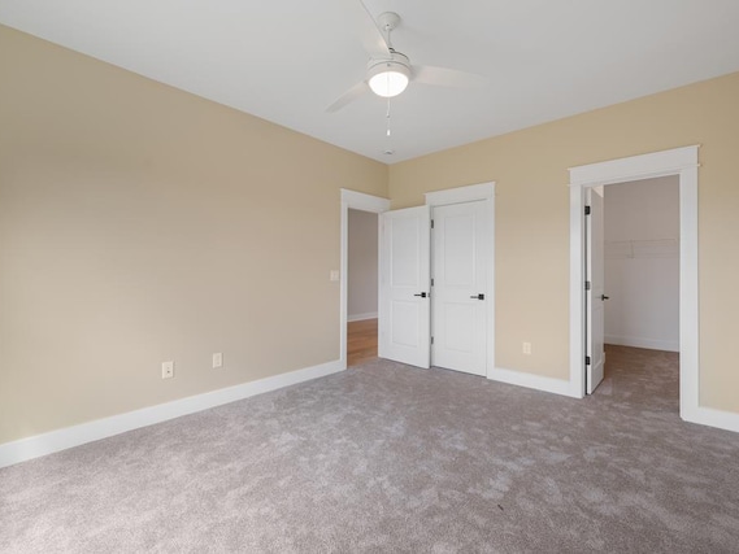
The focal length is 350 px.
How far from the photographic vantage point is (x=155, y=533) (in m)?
1.60

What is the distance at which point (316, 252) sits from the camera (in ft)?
13.1

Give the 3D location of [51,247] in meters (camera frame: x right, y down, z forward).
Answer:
(-2.14, -0.20, 2.31)

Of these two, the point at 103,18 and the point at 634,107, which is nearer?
the point at 103,18

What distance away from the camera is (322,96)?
3.00 meters

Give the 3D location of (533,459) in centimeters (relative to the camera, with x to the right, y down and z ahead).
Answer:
(105, 117, 225)

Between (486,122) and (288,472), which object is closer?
(288,472)

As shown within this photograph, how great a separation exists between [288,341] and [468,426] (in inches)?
77.1

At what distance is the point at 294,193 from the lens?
3.75 m

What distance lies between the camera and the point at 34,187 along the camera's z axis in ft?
7.39

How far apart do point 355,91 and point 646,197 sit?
557 cm

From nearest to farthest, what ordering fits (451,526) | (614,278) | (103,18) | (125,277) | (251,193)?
(451,526) < (103,18) < (125,277) < (251,193) < (614,278)

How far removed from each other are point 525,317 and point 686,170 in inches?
70.5

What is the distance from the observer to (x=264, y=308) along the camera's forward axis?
350 centimetres

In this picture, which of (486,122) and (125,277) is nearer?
(125,277)

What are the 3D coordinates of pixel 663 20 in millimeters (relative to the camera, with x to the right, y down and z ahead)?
(1741, -1528, 2098)

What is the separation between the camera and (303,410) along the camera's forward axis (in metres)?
3.03

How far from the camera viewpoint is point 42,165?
2289mm

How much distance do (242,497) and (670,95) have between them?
4278 mm

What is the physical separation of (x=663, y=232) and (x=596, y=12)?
4.65 meters

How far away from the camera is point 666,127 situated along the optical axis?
9.63 ft

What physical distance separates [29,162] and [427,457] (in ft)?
10.6

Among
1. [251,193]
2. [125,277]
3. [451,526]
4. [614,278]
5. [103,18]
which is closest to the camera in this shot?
[451,526]
